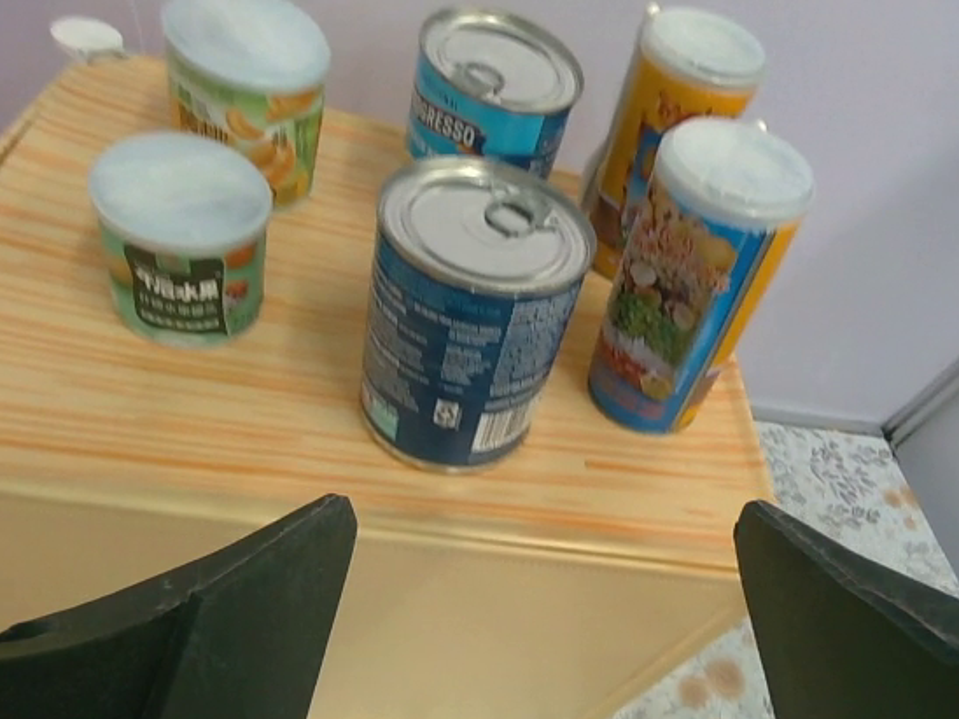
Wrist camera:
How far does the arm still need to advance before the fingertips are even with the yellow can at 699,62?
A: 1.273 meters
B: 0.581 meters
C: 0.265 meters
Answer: C
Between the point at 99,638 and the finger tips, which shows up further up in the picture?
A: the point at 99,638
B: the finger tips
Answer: B
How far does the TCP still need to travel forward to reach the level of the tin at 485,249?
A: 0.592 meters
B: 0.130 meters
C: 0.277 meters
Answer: B
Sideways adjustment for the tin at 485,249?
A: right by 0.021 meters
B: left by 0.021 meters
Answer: B
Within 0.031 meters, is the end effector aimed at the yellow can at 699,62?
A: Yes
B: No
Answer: B
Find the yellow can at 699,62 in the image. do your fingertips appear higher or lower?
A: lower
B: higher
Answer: A
